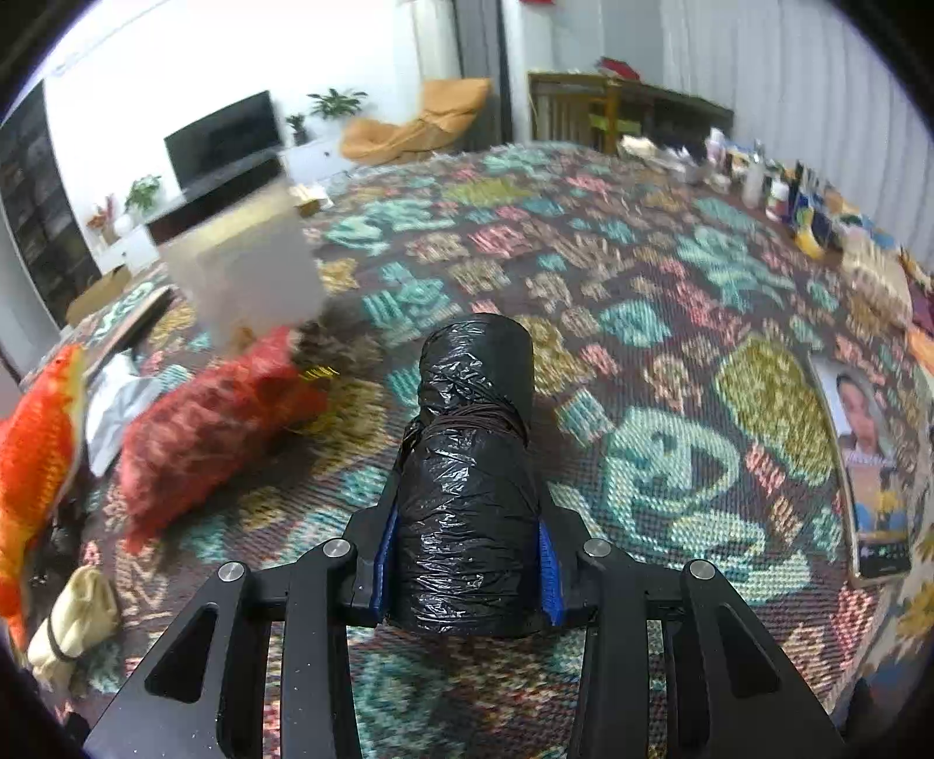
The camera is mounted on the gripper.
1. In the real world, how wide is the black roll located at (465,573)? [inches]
approximately 1.5in
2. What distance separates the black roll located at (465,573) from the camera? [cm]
approximately 7.4cm
